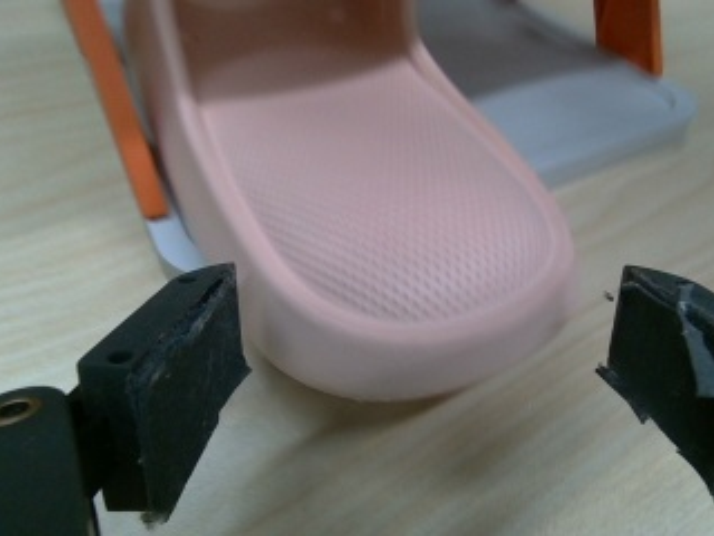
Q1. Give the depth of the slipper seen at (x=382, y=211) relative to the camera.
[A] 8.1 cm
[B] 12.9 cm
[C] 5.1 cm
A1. [B] 12.9 cm

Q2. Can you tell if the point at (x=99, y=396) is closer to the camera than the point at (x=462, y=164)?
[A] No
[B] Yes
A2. [B] Yes

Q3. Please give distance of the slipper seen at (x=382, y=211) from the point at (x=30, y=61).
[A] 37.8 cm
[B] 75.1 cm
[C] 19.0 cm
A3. [C] 19.0 cm

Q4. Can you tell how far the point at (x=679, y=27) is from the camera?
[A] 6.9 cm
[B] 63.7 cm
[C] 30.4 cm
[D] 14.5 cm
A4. [C] 30.4 cm

